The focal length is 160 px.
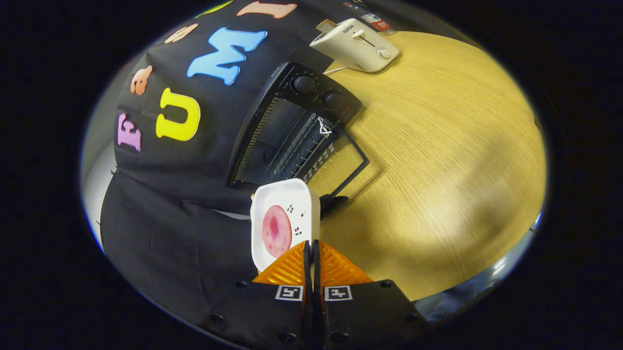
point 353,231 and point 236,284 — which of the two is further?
point 353,231

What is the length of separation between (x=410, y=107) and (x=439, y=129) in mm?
70

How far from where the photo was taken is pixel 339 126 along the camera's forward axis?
277mm

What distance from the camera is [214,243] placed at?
2.322 ft

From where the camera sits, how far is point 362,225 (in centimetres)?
23.8

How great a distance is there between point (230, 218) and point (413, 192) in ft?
3.345

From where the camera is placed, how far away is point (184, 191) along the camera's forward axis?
2.812 feet

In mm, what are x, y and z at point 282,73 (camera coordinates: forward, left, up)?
(188, 51, 191)

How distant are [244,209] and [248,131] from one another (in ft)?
3.247

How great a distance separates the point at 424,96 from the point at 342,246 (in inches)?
12.77

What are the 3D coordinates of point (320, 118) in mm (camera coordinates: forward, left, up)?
(281, -10, 136)

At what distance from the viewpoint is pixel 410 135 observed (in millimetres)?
195

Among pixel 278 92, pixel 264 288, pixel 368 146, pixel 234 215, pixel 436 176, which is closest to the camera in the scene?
pixel 264 288

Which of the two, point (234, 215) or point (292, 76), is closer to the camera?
point (292, 76)

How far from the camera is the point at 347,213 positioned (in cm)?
26.7

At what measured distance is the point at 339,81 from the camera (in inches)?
14.50

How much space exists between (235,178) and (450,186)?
40.5 centimetres

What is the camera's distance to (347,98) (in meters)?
0.247

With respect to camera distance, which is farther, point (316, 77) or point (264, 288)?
point (316, 77)

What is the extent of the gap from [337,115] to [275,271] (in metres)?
0.290

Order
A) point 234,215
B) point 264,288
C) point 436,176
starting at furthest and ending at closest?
point 234,215 > point 436,176 > point 264,288

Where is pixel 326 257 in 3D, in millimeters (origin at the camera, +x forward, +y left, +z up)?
(112, -9, -68)

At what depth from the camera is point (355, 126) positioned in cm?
29.2
